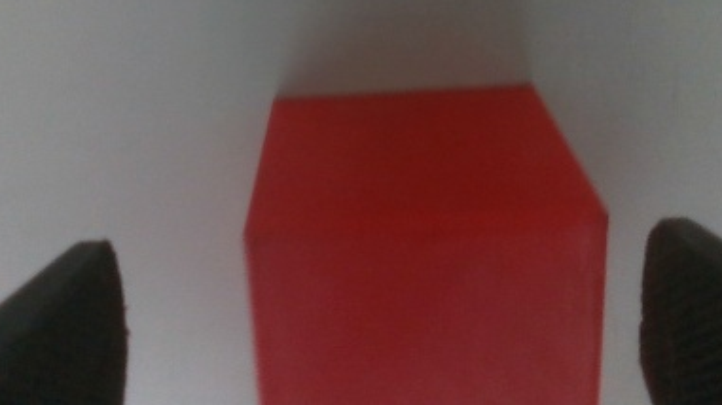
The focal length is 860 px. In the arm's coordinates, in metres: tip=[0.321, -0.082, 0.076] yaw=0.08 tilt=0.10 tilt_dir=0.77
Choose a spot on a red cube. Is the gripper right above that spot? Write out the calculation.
Red cube: at (429, 222)
Going straight down, the gripper lands at: (390, 295)
Error right in the image ≈ 0.006 m
Error up in the image ≈ 0.010 m
Image right, in the arm's axes = (cos(yaw), sin(yaw)) = (cos(0.08), sin(0.08)) = (0.997, 0.080)
Image up, in the arm's axes = (-sin(yaw), cos(yaw)) = (-0.080, 0.997)
Move = error right · image right + error up · image up = 0.006 · (0.997, 0.080) + 0.010 · (-0.080, 0.997) = (0.005, 0.010) m
New position = tip + move = (0.321, -0.082) + (0.005, 0.010) = (0.326, -0.072) m
Distance to move = √(0.005² + 0.010²) = 0.011 m
Lined up (within 0.02 m)? 0.011 < 0.02, so yes
